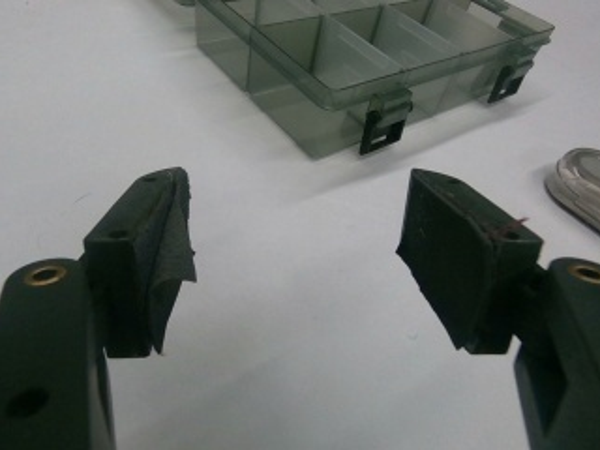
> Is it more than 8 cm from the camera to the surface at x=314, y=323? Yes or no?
Yes.
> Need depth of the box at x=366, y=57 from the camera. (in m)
0.213 m.
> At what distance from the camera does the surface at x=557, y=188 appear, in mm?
221 mm.
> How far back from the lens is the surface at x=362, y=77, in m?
0.221 m.
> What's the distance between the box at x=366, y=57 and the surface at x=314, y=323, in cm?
14.2 cm.
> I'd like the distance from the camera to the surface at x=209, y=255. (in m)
0.160 m.
